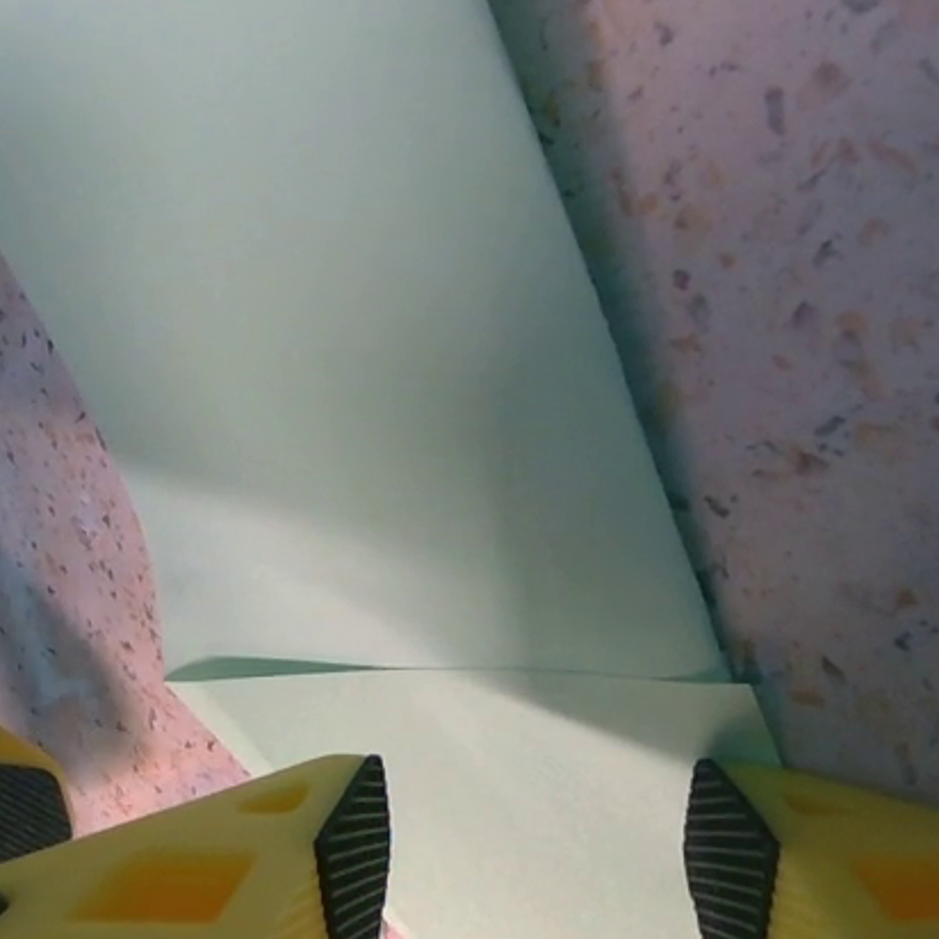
Work out how much the end effector should move sideways and vertically to point at the paper at [238, 140].
Slide 1.5 inches left and 2.4 inches up.
